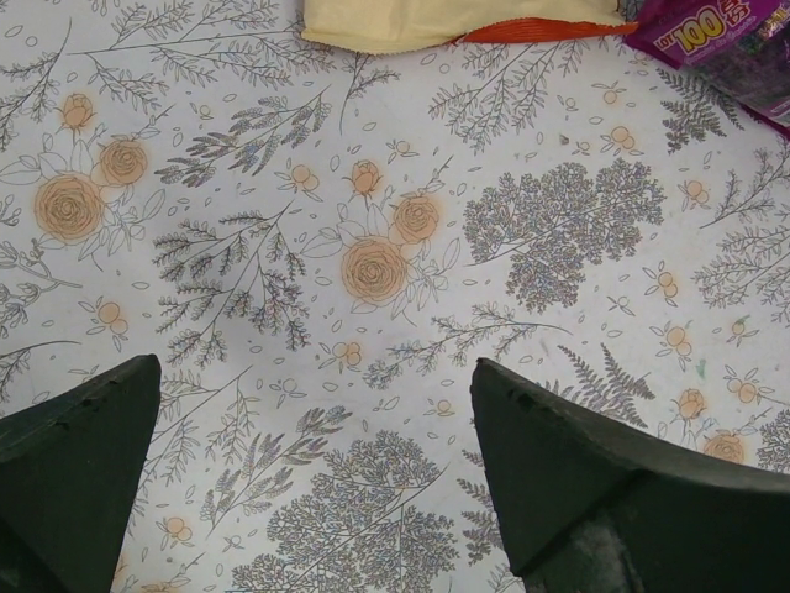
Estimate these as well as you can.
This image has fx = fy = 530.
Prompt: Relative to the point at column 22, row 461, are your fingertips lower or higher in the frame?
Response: higher

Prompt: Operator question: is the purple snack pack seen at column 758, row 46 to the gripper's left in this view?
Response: no

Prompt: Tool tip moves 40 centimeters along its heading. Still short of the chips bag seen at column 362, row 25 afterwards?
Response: no

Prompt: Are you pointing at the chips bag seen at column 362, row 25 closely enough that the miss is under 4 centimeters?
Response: yes

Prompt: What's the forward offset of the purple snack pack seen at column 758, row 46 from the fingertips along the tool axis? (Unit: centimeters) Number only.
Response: 20.6

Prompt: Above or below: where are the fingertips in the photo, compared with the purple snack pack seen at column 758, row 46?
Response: below

